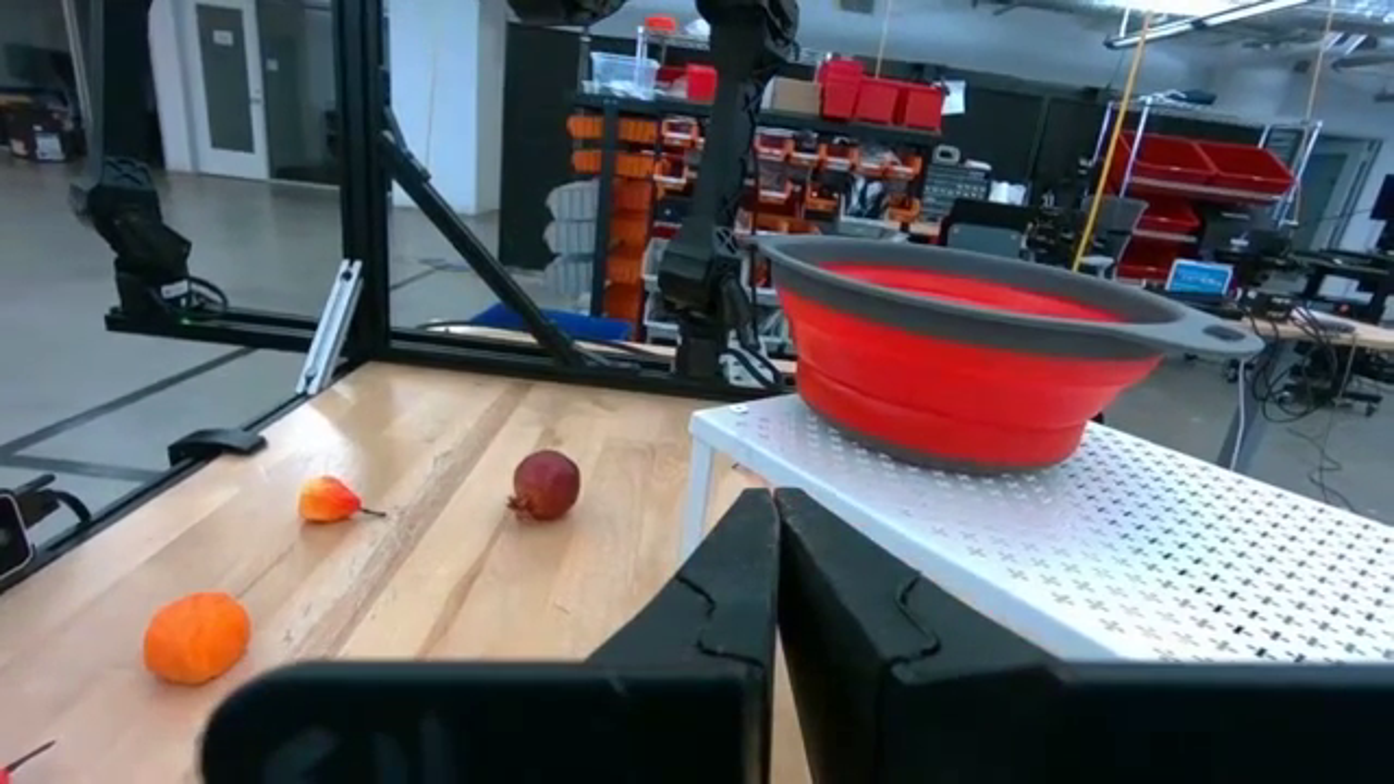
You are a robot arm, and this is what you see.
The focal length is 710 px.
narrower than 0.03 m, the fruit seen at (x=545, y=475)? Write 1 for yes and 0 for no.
0
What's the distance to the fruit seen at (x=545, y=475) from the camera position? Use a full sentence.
From where the picture was taken, the fruit seen at (x=545, y=475) is about 48.7 cm away.
